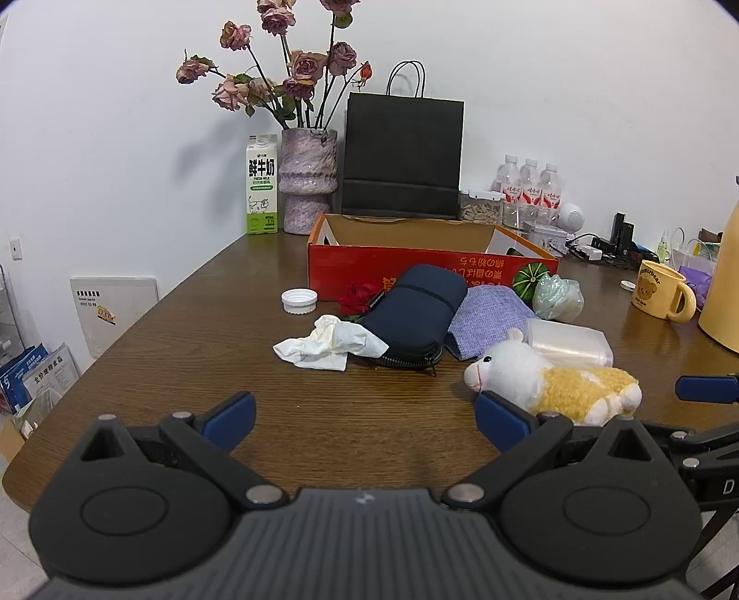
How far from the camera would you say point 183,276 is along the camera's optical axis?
3.000 ft

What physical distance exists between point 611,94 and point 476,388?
1.033 metres

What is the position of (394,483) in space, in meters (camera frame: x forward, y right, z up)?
(0.187, 0.017, -0.105)

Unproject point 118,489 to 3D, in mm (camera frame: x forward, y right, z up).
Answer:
(48, -49, -36)

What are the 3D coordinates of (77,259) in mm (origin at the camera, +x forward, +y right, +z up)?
(880, -1009, 171)

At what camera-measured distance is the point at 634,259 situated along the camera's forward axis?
2.555 ft

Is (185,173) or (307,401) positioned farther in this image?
(185,173)

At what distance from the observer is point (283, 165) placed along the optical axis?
69.9cm

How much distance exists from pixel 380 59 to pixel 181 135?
55.7cm

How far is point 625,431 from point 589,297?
527 millimetres

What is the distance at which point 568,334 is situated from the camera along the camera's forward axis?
0.914 ft

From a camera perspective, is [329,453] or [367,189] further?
[367,189]

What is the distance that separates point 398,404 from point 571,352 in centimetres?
15.5

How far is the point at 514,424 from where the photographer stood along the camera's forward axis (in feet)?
0.343

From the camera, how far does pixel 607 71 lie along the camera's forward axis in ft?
2.101

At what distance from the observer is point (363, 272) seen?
405 millimetres

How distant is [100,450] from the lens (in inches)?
2.70

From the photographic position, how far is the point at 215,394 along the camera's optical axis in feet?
0.819

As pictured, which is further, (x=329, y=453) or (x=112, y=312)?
(x=112, y=312)

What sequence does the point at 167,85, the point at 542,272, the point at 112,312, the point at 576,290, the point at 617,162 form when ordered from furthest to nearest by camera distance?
the point at 112,312
the point at 617,162
the point at 167,85
the point at 542,272
the point at 576,290

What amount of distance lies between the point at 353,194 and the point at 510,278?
42.7cm

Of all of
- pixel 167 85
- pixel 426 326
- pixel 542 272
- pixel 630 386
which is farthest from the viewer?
pixel 167 85

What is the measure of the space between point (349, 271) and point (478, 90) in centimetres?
66.4
